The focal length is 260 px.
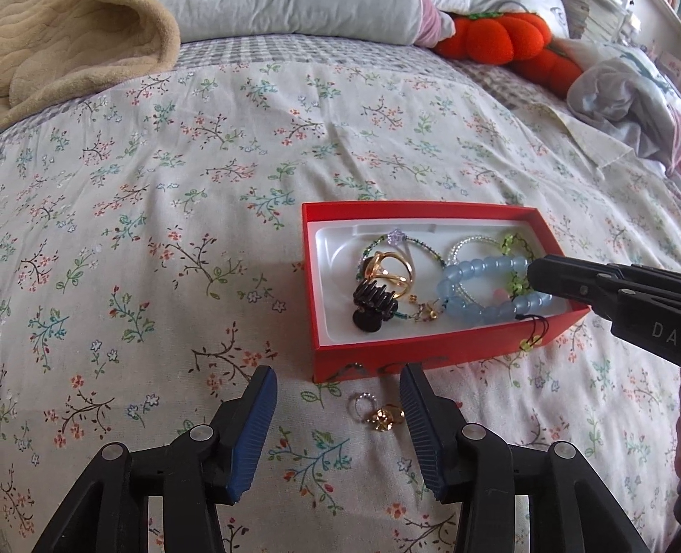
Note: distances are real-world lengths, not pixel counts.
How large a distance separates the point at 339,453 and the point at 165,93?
430mm

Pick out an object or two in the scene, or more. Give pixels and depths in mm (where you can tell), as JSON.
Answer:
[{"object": "gold earring", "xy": [386, 418], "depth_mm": 173}, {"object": "blue bead bracelet", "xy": [477, 279]}, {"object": "small beaded ring", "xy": [363, 402]}, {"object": "gold clip", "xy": [393, 268]}, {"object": "red box", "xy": [409, 360]}]

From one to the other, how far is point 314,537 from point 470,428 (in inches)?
4.71

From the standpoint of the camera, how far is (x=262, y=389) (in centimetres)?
9.7

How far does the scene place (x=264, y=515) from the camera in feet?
0.436

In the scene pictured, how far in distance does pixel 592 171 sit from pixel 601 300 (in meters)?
0.448

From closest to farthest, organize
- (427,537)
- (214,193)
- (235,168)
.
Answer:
(427,537) < (214,193) < (235,168)

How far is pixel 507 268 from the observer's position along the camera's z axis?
185 mm

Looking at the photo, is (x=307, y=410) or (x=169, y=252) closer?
(x=307, y=410)

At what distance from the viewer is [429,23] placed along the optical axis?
49.4 cm

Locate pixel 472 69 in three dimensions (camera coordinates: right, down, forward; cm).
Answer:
(31.8, -52.7, 57.5)

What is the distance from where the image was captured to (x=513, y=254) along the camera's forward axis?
0.649 ft

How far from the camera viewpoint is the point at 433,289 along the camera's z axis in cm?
18.1

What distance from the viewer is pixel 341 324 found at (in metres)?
0.162

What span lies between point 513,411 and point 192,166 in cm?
35.9

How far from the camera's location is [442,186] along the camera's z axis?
0.286 m

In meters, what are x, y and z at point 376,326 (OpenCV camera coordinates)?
(0.018, 0.021, 0.162)

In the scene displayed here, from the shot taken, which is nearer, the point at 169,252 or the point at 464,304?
the point at 464,304
